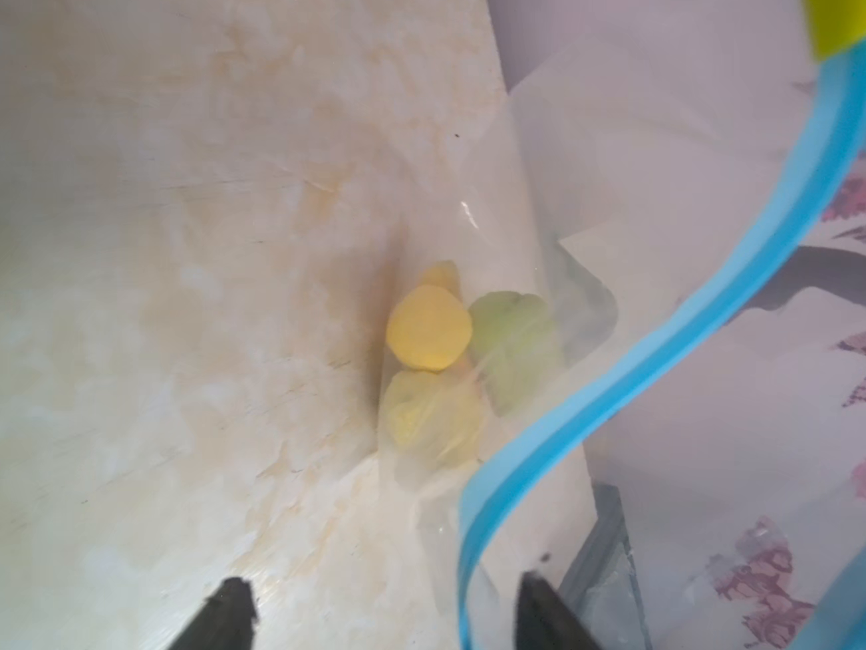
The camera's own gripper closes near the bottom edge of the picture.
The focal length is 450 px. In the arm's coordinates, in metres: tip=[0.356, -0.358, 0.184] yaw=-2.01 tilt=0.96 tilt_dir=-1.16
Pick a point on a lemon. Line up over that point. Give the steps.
Lemon: pixel (428, 336)
Going straight down, the gripper lands at: (129, 518)
Gap right in the picture ~ 0.159 m
Gap up in the picture ~ 0.099 m
Picture right, in the arm's axes = (cos(yaw), sin(yaw)) = (cos(-2.01), sin(-2.01)) = (-0.425, -0.905)
Picture up, in the arm's axes = (-sin(yaw), cos(yaw)) = (0.905, -0.425)
Move = gap right * picture right + gap up * picture up = 0.159 * (-0.425, -0.905) + 0.099 * (0.905, -0.425) = (0.022, -0.186) m
Target = tip + move = (0.356, -0.358) + (0.022, -0.186) = (0.378, -0.544) m
Distance to move = sqrt(0.022**2 + (-0.186)**2) = 0.187 m
Lined up already (within 0.02 m)? 0.187 >= 0.02, so no
